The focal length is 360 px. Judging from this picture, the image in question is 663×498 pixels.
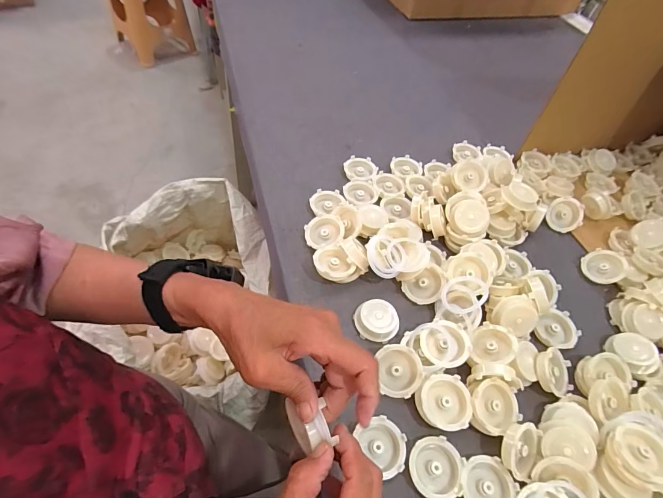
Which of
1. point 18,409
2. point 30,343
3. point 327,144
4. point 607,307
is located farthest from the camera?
point 327,144

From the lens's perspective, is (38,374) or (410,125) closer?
(38,374)

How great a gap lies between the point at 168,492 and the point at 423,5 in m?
1.37

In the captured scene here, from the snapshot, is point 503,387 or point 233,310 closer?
point 233,310

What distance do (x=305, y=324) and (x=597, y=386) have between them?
0.38 m

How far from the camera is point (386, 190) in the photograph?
0.63 m

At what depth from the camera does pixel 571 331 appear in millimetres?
491

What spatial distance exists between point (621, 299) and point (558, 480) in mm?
303

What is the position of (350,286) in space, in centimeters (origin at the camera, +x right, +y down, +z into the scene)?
(2.7, 5.3, 52.0)

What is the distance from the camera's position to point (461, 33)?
44.18 inches

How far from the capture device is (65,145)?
171.5 centimetres

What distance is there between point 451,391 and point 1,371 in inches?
15.48

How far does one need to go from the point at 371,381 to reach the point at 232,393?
1.548 feet

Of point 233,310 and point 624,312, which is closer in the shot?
point 233,310

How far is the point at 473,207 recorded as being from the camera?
0.56 m

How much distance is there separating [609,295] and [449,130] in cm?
49.4

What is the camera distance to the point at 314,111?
30.26 inches

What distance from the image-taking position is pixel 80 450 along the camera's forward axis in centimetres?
22.5

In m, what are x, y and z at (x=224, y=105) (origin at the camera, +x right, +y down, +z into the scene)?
(-0.546, -0.737, 1.898)

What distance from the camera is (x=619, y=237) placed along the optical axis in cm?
62.3

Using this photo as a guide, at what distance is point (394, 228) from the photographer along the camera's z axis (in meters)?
0.52

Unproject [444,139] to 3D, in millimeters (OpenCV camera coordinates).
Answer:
(261, -252, 842)

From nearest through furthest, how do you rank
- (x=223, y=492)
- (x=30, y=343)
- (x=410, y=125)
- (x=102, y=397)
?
(x=30, y=343), (x=102, y=397), (x=223, y=492), (x=410, y=125)
